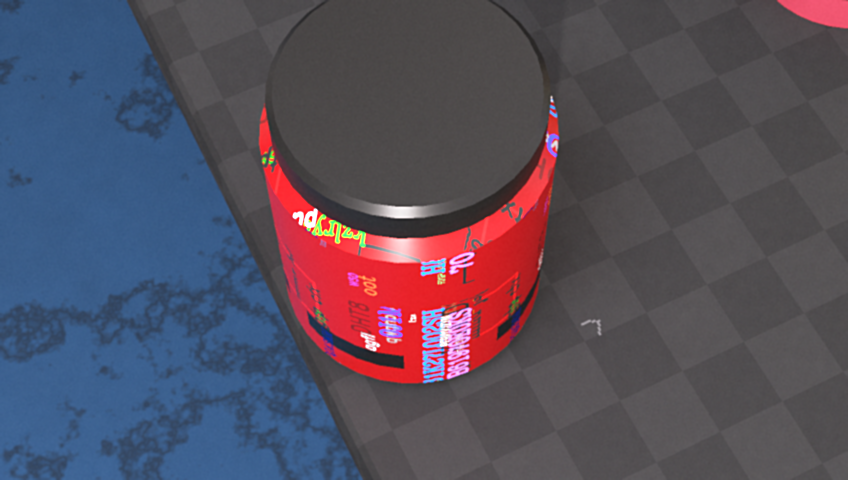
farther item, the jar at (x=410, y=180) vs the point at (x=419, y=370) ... the point at (x=419, y=370)
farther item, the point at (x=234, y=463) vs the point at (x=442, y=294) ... the point at (x=234, y=463)
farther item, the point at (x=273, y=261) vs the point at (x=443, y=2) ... the point at (x=273, y=261)
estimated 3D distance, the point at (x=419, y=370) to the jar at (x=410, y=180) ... 92 millimeters
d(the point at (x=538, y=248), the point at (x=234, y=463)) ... 827 millimeters
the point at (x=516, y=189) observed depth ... 387 millimeters
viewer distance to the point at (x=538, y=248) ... 432 millimeters
